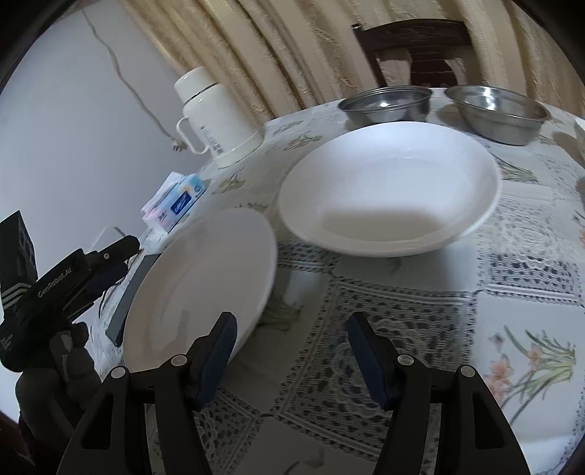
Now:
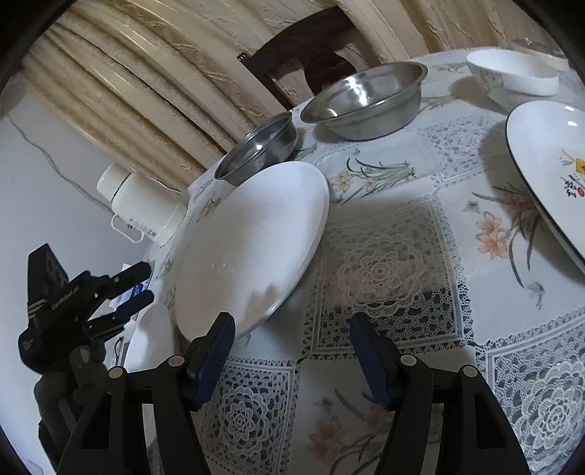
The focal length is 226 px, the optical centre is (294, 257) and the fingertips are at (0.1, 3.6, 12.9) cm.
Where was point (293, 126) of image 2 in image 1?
[429, 103]
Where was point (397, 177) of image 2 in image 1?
[525, 177]
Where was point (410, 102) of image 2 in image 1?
[533, 131]
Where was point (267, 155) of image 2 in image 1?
[405, 113]
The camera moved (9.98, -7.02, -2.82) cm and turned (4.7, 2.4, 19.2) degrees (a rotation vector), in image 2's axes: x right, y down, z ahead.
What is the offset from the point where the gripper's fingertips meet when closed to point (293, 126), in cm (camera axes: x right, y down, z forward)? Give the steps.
In image 1: (429, 103)
Lens distortion: too large to triangulate
Depth by eye: about 26.1 cm
Right of the camera: about -0.2 cm
Down from the camera: about -17.1 cm
From the fingertips = (right, down, depth) - fingertips = (-0.2, -17.1, 26.1) - (0.1, 3.6, 12.9) = (-0.3, -20.7, 13.2) cm
Between the fingers? no
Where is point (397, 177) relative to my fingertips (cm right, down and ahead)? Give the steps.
In image 1: (525, 177)
Lens distortion: too large to triangulate
Depth by eye: about 16.3 cm
Right of the camera: about 8.5 cm
Down from the camera: about -6.6 cm
From the fingertips = (right, down, depth) - fingertips = (8.5, -6.6, 16.3) - (0.1, 3.6, 12.9) = (8.4, -10.2, 3.4) cm
Between the fingers? no
